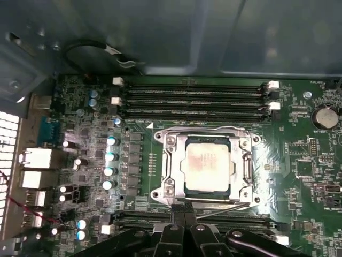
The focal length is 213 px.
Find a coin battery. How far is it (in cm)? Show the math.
Position in the image: (325, 117)
Endpoints: (314, 124), (336, 113)
Size in the image = sqrt((336 - 314)^2 + (124 - 113)^2) = 25 px
True size ≈ 2.4 cm
Distance from the camera = focal length * true size / size in the image = 213 * 2.4 / 25 = 20.4 cm
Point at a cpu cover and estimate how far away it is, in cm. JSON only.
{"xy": [243, 161], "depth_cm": 19.5}
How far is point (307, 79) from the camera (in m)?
0.21
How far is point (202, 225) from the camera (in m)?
0.12
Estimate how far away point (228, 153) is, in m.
0.20
